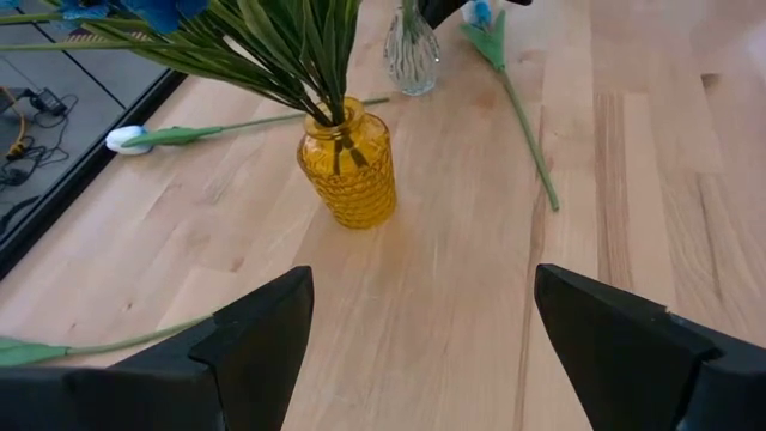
Q: sideways move needed to align with the broad green leaf near 19,352? Measure in millimeters.
A: 311 mm left
Q: Estimate how much forward motion is left before the fingertips come level with the broad green leaf near 19,352. Measure in millimeters.
A: approx. 161 mm
Q: In this wrist-cam shot, is the green stem near 539,157 right of the fingers? True or false?
A: true
Q: how far in front of the tool tip is the green stem near 539,157, along the approach
Measure in millimeters.
A: approx. 252 mm
